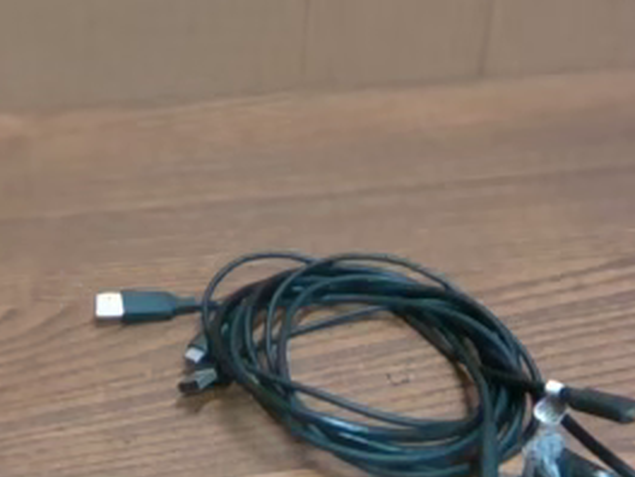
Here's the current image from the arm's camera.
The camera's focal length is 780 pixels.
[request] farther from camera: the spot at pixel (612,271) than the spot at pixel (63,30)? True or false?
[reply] False
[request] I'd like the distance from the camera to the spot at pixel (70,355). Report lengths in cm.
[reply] It's about 35.2 centimetres away.
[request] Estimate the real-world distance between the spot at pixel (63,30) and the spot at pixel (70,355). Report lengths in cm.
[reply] Approximately 29.6 centimetres.
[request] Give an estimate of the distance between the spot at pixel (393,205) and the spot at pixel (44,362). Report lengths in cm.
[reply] Just about 23.1 centimetres.
